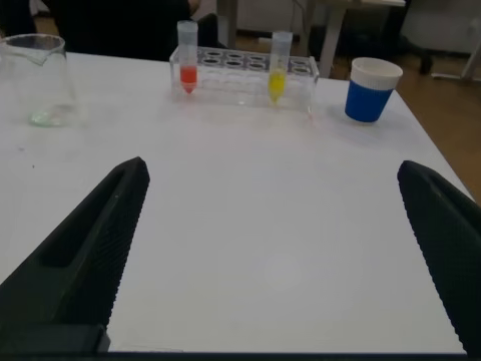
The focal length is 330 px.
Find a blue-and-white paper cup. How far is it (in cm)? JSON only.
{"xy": [375, 76], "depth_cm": 48.2}
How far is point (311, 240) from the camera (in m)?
0.34
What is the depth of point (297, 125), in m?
0.53
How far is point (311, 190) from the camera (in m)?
0.41
